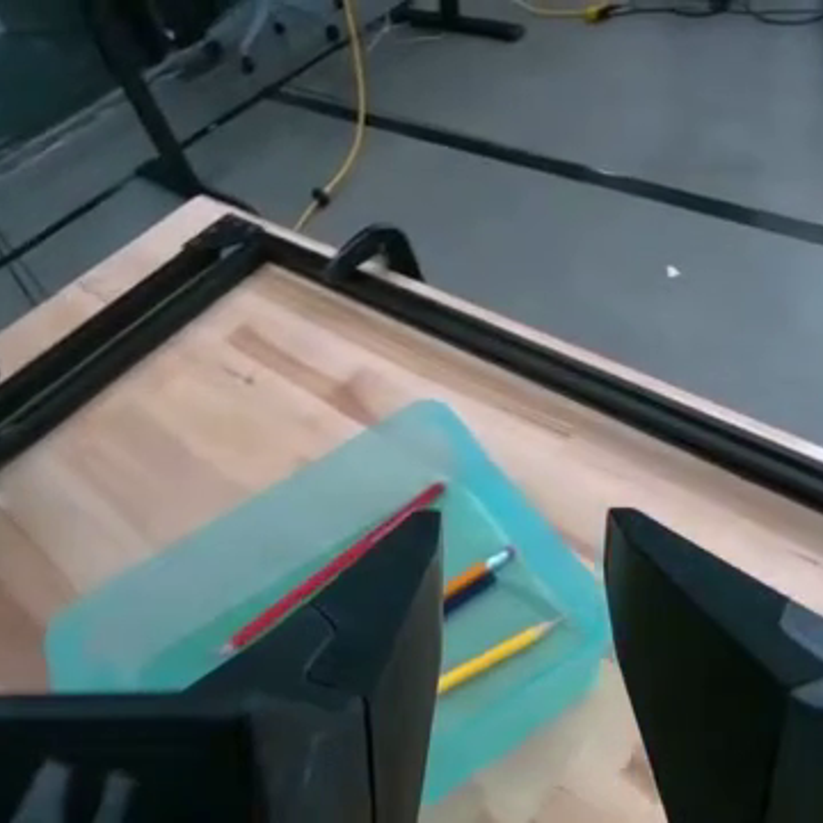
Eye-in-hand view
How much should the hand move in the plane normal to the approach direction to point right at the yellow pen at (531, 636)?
right by 2.6 centimeters / down by 20.2 centimeters
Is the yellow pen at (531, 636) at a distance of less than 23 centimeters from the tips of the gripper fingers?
no
